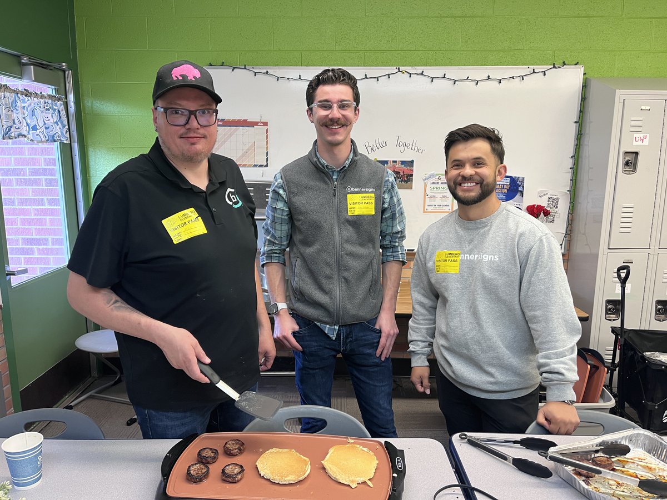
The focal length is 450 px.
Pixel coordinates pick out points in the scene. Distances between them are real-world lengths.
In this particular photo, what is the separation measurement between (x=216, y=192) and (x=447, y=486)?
1.02 meters

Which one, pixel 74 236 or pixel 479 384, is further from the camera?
pixel 74 236

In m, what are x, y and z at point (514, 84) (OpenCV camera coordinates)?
(1.25, -1.15, 3.08)

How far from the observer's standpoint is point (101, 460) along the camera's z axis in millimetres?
1165

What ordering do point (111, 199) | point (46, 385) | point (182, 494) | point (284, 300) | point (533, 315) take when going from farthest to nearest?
1. point (46, 385)
2. point (284, 300)
3. point (533, 315)
4. point (111, 199)
5. point (182, 494)

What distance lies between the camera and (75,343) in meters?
2.83

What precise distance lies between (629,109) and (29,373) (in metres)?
4.02

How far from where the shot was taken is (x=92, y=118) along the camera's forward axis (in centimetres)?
322

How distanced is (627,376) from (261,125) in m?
2.83

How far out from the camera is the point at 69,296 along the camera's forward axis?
1.25m

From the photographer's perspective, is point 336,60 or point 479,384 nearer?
point 479,384

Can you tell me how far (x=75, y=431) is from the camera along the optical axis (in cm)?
134

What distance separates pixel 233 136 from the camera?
316cm

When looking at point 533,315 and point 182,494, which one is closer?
point 182,494

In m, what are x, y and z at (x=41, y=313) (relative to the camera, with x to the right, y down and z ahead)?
(-1.86, 0.41, 2.85)

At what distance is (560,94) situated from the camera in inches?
121

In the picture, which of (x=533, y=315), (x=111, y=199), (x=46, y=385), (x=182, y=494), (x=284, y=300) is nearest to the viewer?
(x=182, y=494)

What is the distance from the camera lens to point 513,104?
3.11 m

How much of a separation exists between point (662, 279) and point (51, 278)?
404 centimetres

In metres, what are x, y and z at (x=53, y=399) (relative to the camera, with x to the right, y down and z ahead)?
(-1.84, 0.98, 2.92)

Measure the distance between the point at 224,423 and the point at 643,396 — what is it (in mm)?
2350

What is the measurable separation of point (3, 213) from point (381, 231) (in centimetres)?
209

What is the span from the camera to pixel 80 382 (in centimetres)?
324
